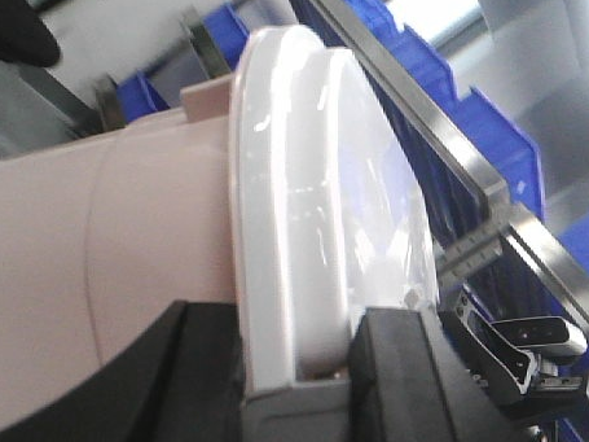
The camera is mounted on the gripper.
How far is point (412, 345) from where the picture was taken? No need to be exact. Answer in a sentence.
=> The camera is 4 inches from point (412, 345).
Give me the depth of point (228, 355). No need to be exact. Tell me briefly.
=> Depth: 4 inches.
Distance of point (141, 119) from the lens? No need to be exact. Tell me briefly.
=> Depth: 7 inches.
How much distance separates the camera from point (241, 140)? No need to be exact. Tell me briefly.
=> Around 5 inches.
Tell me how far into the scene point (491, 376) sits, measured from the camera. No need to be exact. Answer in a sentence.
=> It's roughly 17 inches from the lens.
